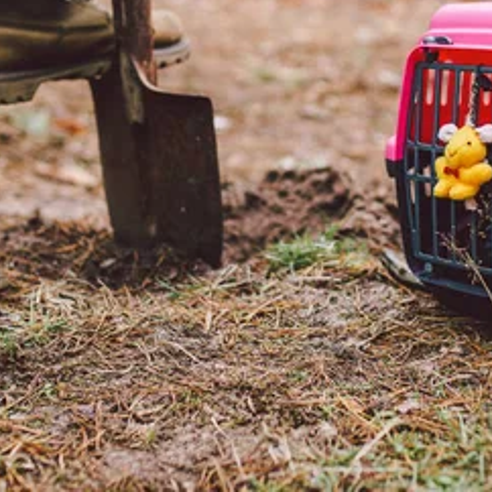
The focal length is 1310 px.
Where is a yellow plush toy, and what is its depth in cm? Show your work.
Position in the image: (464, 161)
Opposite edges: (452, 198), (474, 127)
Size in the image = sqrt((474 - 452)^2 + (198 - 127)^2) = 74 px
Physical size: about 7.3 cm
Distance from the camera = focal length * physical size / size in the image = 1310 * 7.3 / 74 = 129.2 cm
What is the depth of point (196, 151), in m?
1.526
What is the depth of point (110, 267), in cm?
155.7
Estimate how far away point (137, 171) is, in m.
1.564
